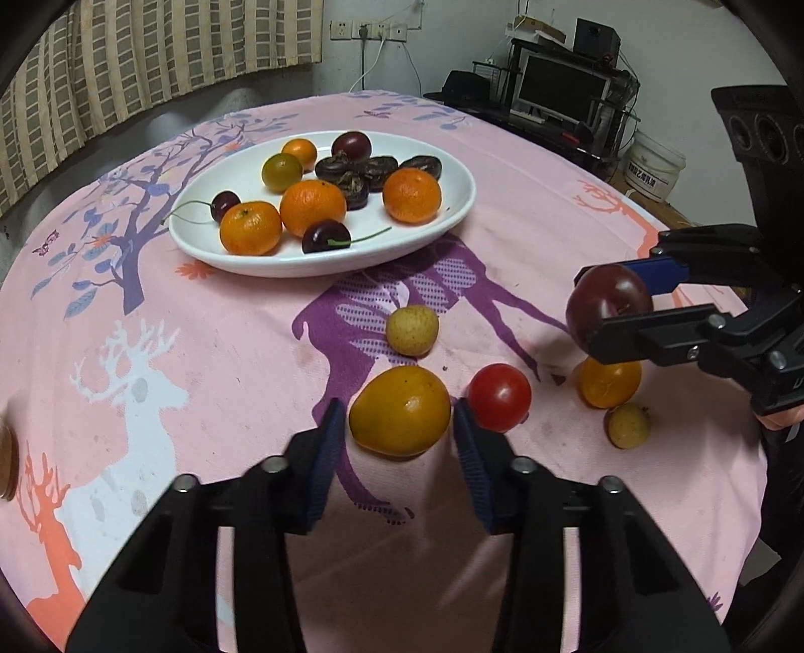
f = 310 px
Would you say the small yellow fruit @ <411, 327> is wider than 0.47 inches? Yes
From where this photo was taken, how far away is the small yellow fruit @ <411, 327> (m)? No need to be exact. Estimated at 0.15 metres.
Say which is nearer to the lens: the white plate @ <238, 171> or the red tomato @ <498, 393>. That would be the red tomato.
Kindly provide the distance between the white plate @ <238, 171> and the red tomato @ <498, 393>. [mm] Just about 311 millimetres.
